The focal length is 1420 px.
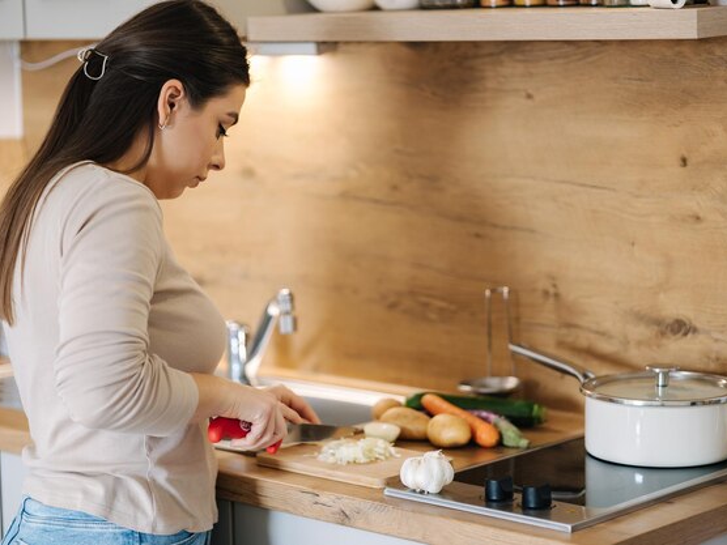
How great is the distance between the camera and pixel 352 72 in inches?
98.4

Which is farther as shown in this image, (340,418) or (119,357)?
(340,418)

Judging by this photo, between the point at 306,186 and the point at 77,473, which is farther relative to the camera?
the point at 306,186

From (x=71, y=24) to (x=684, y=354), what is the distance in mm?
1119

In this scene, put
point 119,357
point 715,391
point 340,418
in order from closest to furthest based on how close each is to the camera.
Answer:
point 119,357 < point 715,391 < point 340,418

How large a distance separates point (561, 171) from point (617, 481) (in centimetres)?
57

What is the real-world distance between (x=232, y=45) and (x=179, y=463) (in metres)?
0.53

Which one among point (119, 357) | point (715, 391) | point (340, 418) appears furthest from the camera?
point (340, 418)

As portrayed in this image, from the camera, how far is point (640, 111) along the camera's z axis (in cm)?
216

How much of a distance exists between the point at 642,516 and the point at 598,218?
0.63 metres

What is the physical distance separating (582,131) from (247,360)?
77 centimetres

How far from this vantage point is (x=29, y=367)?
1747 millimetres

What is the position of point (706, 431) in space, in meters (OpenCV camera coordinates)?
(0.47, 0.22, 1.94)

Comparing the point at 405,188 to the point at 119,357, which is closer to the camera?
the point at 119,357

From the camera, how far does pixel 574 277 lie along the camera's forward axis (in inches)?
90.0

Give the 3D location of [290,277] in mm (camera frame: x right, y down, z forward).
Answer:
(-136, 10, 2667)

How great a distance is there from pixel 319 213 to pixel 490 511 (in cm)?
100

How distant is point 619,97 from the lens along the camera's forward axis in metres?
2.19

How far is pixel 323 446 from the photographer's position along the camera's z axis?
6.72ft

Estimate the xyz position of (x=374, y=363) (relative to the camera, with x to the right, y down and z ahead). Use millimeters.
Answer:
(20, 165, 2563)

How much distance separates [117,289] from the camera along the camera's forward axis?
5.08ft

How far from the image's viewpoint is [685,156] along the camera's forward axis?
213 centimetres

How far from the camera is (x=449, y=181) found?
7.91ft
